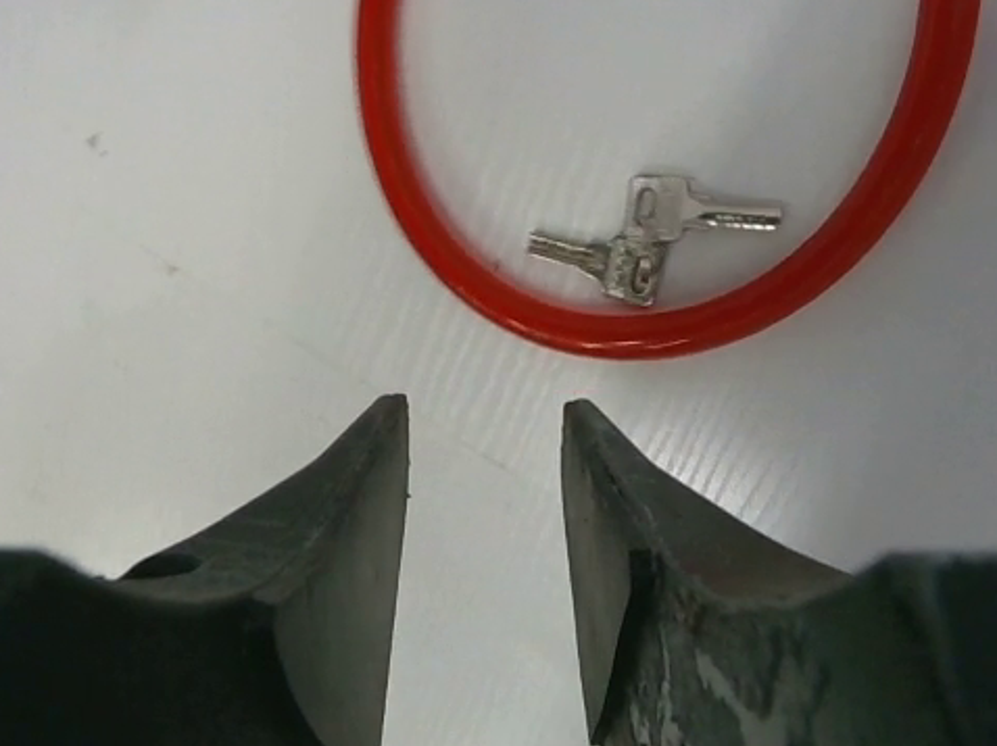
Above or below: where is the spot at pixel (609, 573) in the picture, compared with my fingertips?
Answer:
below
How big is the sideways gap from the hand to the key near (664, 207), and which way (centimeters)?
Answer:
right 4.8 centimeters
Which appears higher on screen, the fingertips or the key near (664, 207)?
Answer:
the key near (664, 207)
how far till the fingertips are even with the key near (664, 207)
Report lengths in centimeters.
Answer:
approximately 8.3 centimeters
